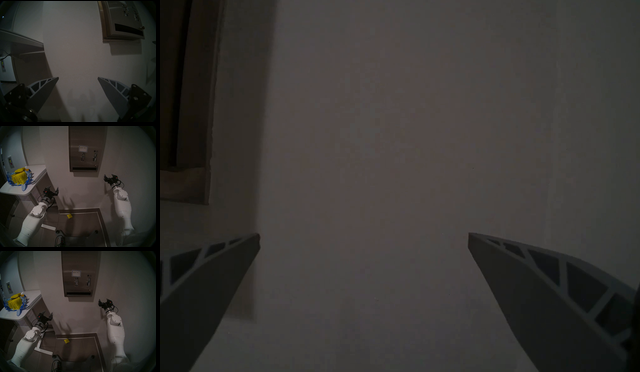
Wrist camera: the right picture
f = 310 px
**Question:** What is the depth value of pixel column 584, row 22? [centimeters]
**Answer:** 21.6 cm

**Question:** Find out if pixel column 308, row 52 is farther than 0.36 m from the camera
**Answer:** no

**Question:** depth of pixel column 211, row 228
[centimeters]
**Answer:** 20.2 cm

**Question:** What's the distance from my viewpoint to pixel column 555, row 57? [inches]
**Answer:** 8.8 in

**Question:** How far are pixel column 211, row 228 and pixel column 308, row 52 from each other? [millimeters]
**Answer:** 143 mm

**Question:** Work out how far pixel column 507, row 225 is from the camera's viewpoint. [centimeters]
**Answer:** 23.6 cm

